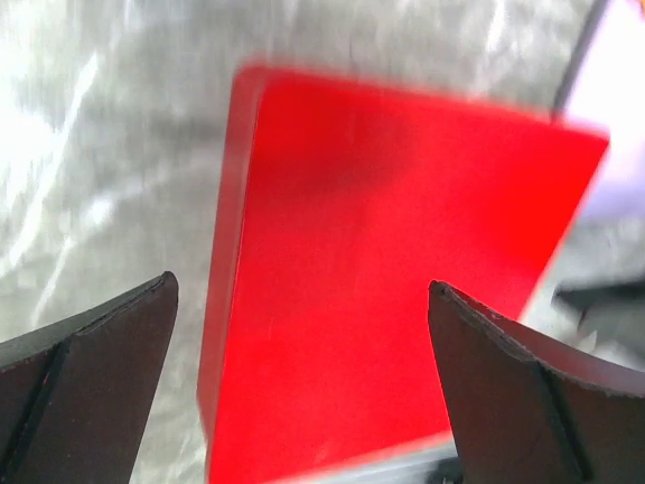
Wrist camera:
lens-to-point (280, 397) distance: 24 cm
point (512, 462) / point (280, 397) distance: 17 cm
point (530, 119) z distance from camera: 21 cm
straight-line distance point (295, 118) to point (487, 420): 12 cm
line length point (530, 119) to point (623, 288): 17 cm
